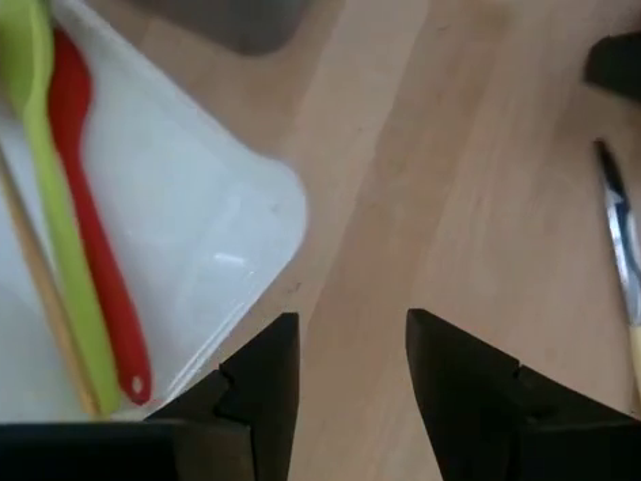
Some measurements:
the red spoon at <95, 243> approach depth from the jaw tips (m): 0.099
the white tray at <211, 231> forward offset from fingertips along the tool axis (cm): 12.8
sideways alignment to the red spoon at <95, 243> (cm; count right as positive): -11.2
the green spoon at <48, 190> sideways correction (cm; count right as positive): -12.5
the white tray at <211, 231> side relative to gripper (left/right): left
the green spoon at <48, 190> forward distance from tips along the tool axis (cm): 9.2
